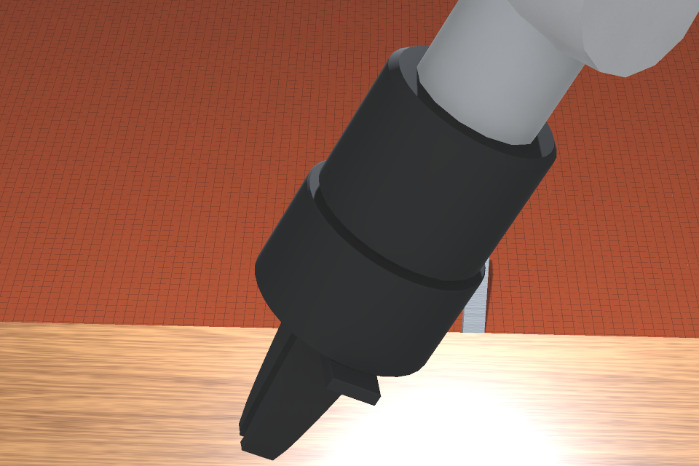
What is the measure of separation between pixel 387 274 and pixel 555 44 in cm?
10.9

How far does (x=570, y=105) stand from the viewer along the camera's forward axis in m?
3.463

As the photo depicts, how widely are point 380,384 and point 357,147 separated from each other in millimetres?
756

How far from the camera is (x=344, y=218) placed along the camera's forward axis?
0.737 m

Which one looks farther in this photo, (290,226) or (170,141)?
(170,141)

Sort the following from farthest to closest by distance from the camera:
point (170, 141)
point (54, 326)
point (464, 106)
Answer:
point (170, 141) > point (54, 326) > point (464, 106)

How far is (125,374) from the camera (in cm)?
148.0

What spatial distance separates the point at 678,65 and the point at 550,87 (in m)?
2.948

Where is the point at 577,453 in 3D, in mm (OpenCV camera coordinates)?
(165, 160, 1410)

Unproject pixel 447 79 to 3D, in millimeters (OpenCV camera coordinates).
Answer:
(36, -57, 715)

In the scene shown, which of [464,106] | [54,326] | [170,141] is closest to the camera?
[464,106]

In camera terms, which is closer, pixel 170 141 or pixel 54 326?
pixel 54 326

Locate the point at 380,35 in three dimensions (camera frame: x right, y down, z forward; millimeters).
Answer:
(59, -374, 3680)

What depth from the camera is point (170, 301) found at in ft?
9.651

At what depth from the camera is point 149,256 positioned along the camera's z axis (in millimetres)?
3041

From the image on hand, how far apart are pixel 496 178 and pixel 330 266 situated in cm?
7.3

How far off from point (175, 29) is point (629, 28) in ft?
10.001

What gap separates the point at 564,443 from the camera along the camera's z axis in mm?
1418

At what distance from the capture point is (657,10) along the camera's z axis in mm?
692

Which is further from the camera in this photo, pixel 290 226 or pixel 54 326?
pixel 54 326

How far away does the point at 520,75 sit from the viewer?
70.4 centimetres

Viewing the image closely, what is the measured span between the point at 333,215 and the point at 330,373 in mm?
60

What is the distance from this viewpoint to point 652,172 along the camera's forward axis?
3275 millimetres
